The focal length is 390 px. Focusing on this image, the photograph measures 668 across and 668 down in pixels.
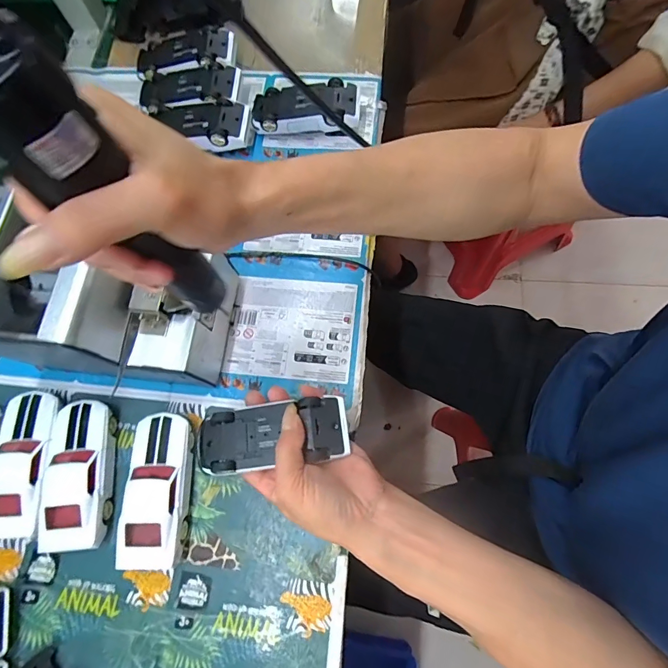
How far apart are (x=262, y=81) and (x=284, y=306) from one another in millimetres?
318

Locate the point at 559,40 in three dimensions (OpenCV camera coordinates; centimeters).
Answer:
(33.8, -44.0, 59.2)

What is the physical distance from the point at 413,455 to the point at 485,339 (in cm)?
60.0

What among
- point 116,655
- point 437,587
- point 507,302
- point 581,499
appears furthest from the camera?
point 507,302

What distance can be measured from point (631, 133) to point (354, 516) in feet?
1.018

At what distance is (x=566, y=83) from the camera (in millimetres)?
595

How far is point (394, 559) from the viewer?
0.294 meters

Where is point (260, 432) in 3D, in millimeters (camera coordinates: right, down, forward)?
(-62, 83, 332)

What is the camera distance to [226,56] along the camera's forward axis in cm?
48.2

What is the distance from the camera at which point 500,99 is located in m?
0.657

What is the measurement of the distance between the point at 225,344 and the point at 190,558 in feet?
0.658

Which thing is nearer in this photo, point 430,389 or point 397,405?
point 430,389

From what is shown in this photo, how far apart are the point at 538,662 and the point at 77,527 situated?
377 millimetres

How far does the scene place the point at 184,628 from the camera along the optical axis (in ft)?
1.122

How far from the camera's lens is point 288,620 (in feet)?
1.111

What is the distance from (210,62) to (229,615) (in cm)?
59.2

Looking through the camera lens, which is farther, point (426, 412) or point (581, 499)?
point (426, 412)

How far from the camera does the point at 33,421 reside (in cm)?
38.2

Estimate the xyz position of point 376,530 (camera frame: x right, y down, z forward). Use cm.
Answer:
(3.2, 14.7, 29.5)

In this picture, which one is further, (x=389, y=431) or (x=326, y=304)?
(x=389, y=431)

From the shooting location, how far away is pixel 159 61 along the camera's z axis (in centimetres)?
49.9

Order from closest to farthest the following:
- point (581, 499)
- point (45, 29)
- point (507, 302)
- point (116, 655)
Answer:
1. point (116, 655)
2. point (581, 499)
3. point (45, 29)
4. point (507, 302)

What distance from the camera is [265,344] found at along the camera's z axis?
1.353ft
